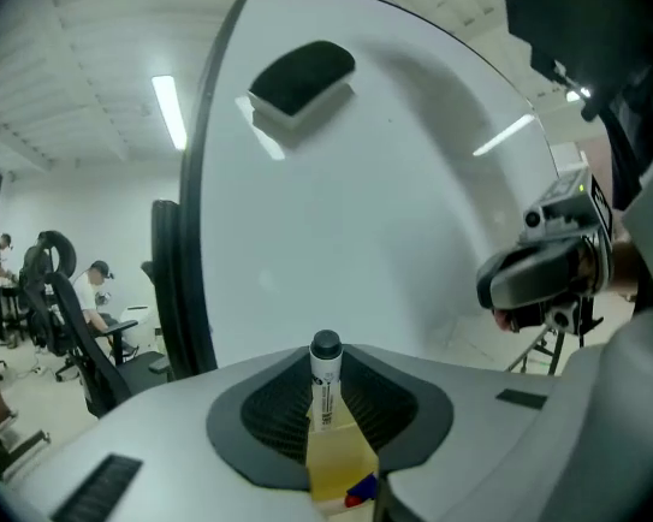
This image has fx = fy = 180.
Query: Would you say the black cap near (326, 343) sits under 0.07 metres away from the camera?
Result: Nope
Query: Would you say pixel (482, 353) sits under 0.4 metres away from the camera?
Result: Yep
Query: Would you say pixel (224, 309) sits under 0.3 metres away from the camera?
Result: Yep
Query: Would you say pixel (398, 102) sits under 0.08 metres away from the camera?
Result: Nope
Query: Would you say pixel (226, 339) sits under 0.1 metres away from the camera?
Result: Nope
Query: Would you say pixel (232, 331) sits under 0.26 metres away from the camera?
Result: Yep
